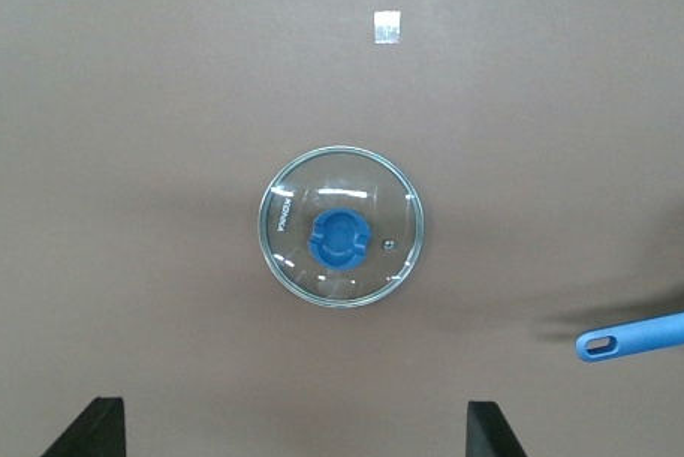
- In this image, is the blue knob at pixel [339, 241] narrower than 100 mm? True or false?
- true
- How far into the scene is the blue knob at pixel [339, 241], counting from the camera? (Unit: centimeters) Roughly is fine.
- About 57 cm.
